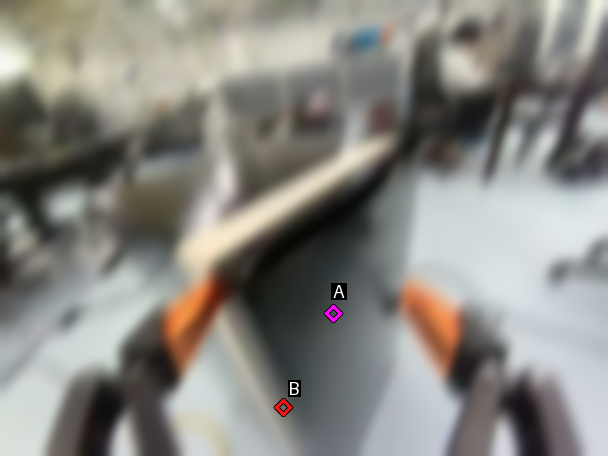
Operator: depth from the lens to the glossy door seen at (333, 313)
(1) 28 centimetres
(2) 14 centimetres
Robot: 1
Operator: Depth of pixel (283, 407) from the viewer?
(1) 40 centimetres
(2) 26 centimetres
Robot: 2
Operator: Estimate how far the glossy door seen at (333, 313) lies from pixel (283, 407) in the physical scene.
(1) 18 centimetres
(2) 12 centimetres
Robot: 2
